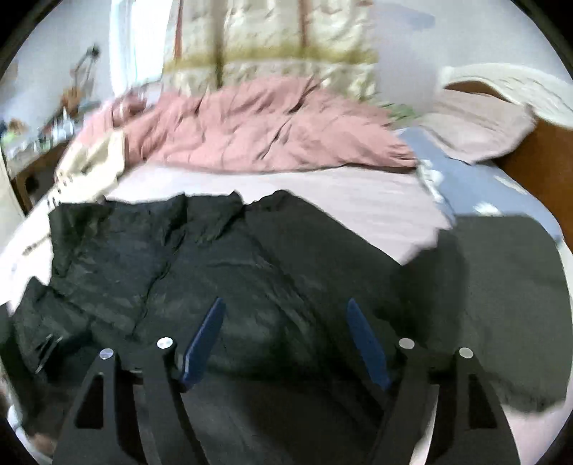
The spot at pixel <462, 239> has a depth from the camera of 9.6 inches.
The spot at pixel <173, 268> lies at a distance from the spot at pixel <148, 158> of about 23.4 inches.
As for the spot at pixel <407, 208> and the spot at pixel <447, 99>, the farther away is the spot at pixel <447, 99>.
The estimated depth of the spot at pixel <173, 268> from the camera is 10.5 inches.
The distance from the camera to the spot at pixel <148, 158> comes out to 24.8 inches.
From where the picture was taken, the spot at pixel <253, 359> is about 7.2 inches away.
